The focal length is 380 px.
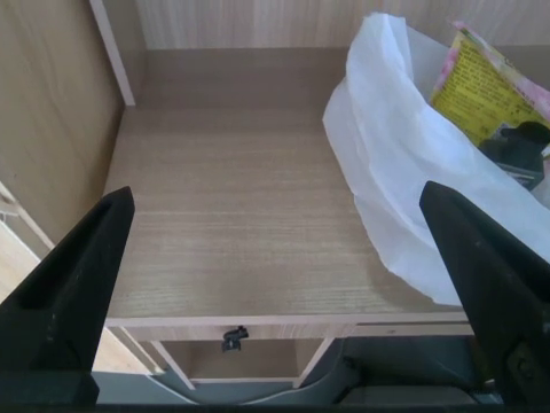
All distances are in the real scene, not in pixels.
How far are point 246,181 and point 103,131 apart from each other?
21.7 cm

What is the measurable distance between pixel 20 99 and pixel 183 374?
66.2 cm

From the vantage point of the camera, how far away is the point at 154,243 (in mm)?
426

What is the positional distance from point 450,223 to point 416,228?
0.286m

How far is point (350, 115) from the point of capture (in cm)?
45.2

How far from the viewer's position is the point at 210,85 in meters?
0.594

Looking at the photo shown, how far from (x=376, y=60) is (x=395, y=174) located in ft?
0.410

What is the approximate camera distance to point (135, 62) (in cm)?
55.9

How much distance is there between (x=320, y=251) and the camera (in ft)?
1.439

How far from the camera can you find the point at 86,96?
18.06 inches

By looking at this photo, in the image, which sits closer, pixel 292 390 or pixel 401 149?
pixel 401 149

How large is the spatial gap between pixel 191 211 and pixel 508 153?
0.343 meters

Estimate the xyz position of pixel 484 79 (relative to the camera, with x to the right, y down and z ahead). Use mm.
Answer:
(224, -136, 428)

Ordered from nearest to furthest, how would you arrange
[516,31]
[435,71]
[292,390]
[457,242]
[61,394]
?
[61,394] → [457,242] → [435,71] → [516,31] → [292,390]

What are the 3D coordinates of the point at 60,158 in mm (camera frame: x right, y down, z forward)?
(-243, -54, 408)

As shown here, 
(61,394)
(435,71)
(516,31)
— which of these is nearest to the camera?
(61,394)

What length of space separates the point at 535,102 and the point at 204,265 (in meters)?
0.369

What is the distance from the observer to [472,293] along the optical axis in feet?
0.350

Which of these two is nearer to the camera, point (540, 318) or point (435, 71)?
point (540, 318)

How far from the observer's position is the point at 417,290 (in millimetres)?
422

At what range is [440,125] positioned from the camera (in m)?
0.378

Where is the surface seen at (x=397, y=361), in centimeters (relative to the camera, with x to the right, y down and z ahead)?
(34.0, 43.7, 108.0)

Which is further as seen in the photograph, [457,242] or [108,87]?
[108,87]
